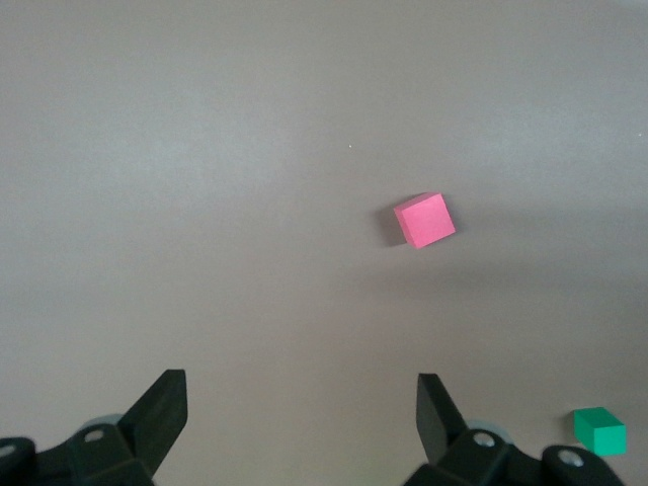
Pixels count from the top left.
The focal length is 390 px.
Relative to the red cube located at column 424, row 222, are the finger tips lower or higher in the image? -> In the image, the finger tips appear lower than the red cube located at column 424, row 222.
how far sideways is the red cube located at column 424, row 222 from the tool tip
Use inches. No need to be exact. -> Just about 6 in to the right.
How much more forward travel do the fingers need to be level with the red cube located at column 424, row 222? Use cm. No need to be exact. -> Looks like 39 cm.
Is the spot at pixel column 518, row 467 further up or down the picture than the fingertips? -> The spot at pixel column 518, row 467 is further down in the picture.
